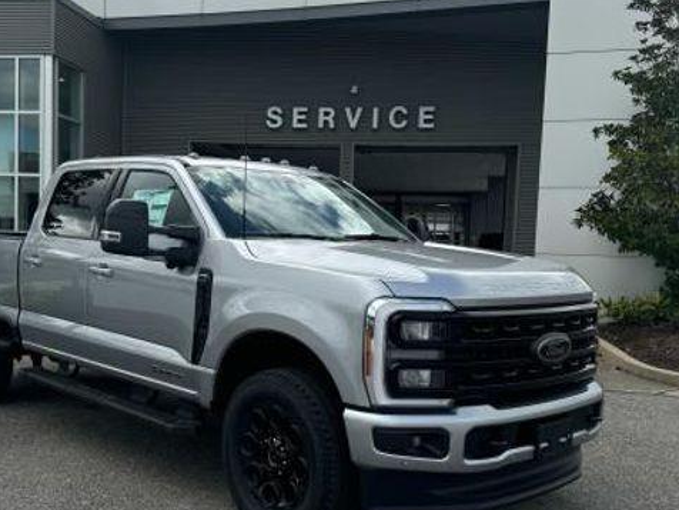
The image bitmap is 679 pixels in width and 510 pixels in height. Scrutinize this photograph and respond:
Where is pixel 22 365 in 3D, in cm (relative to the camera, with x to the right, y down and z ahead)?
(-329, 114, 825)

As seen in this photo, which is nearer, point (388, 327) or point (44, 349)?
point (388, 327)

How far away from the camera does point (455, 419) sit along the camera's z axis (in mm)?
3603

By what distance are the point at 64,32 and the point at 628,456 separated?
500 inches

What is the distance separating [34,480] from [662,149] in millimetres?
9320

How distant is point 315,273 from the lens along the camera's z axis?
12.9 feet

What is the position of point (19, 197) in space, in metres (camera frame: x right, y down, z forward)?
(-5.92, -1.05, 14.81)

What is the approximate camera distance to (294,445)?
13.0 ft

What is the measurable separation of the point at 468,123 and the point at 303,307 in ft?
45.3

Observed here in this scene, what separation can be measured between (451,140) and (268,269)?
13.6 m

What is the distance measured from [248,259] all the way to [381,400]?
1123 mm

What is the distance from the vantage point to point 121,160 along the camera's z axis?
5.65 metres

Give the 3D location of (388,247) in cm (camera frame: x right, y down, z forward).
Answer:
(27, -4, 461)

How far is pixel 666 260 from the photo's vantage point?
1131 cm

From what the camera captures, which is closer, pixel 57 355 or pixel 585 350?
pixel 585 350

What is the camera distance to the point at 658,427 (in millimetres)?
6937

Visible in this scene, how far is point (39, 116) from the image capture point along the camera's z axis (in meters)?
14.6

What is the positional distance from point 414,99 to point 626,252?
21.0ft

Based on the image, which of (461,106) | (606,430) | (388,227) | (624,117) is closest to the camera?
(388,227)

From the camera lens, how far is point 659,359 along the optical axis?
9741 millimetres

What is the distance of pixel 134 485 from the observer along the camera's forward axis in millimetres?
4828

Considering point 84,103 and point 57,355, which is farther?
point 84,103

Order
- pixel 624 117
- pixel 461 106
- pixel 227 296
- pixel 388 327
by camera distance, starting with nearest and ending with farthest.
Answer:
pixel 388 327 < pixel 227 296 < pixel 624 117 < pixel 461 106
